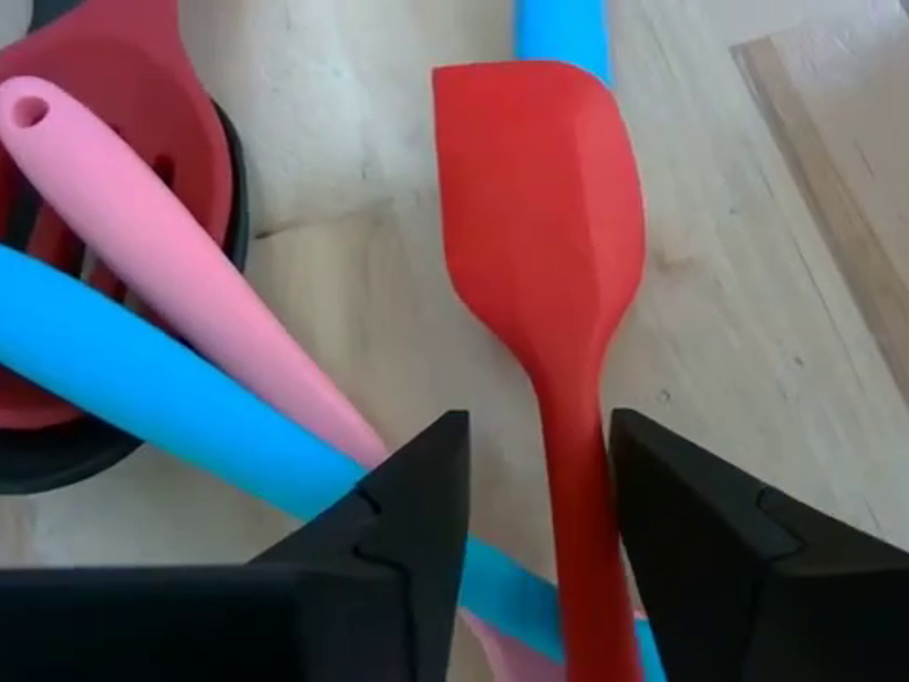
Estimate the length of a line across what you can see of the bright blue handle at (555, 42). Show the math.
Real size ≈ 2.0 cm
Edge pixels: (516, 42), (606, 42)
Size in the image = 606 - 516 = 90 px
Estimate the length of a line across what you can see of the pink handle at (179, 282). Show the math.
Real size ≈ 1.5 cm
Edge pixels: (155, 307), (217, 245)
Size in the image = √((217 - 155)² + (307 - 245)²) = 88 px
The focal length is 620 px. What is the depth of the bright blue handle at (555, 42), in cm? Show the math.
Distance = focal length × real size / size in the image = 620 × 2.0 / 90 = 13.8 cm
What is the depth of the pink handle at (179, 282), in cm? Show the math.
Distance = focal length × real size / size in the image = 620 × 1.5 / 88 = 10.6 cm
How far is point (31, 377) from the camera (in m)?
0.101
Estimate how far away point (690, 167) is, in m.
0.132
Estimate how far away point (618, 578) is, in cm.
9.4
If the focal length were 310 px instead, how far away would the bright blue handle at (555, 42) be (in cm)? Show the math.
Distance = focal length × real size / size in the image = 310 × 2.0 / 90 = 6.9 cm
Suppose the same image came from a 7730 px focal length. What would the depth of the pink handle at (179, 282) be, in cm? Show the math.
Distance = focal length × real size / size in the image = 7730 × 1.5 / 88 = 131.8 cm
